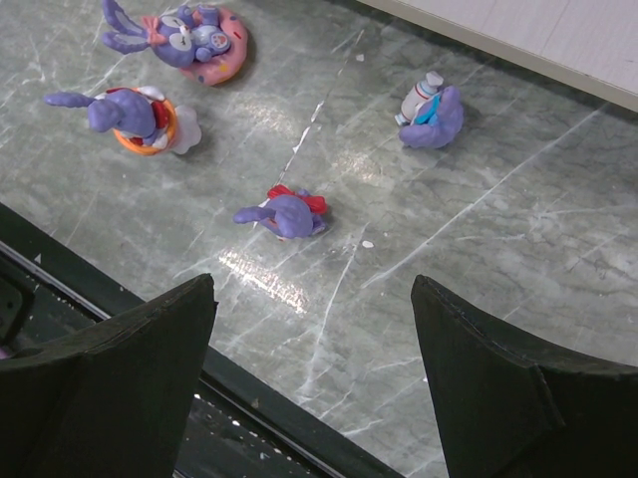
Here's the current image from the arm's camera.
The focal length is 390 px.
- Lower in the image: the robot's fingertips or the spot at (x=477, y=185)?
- The robot's fingertips are lower in the image.
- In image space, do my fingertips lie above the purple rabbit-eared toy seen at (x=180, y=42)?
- No.
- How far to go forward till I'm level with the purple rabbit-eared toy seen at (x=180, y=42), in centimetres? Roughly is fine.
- The approach depth from the fingertips to the purple rabbit-eared toy seen at (x=180, y=42) is about 20 cm.
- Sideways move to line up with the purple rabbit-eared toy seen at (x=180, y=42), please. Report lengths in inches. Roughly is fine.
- The side-to-side move that centers the gripper on the purple rabbit-eared toy seen at (x=180, y=42) is 4 in left.
